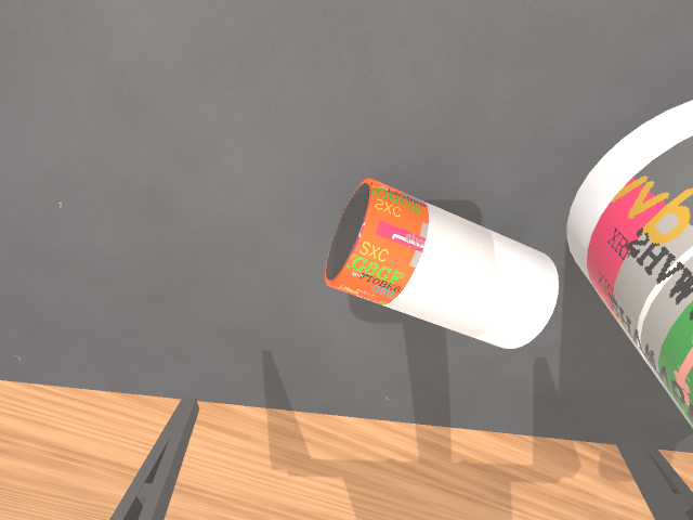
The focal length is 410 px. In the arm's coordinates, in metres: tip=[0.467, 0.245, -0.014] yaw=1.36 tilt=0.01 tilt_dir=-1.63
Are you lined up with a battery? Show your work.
Battery: at (441, 268)
Where the gripper would land: (389, 279)
Offset right in the image ≈ 0.009 m
Offset up in the image ≈ 0.030 m
Image right, in the arm's axes = (cos(yaw), sin(yaw)) = (cos(1.36), sin(1.36)) = (0.209, 0.978)
Image up, in the arm's axes = (-sin(yaw), cos(yaw)) = (-0.978, 0.209)
Move = offset right * image right + offset up * image up = 0.009 * (0.209, 0.978) + 0.030 * (-0.978, 0.209) = (-0.027, 0.015) m
Target = tip + move = (0.467, 0.245) + (-0.027, 0.015) = (0.440, 0.260) m
Length of the move = sqrt((-0.027)^2 + 0.015^2) = 0.031 m
Lined up (within 0.02 m)? 0.031 >= 0.02, so no
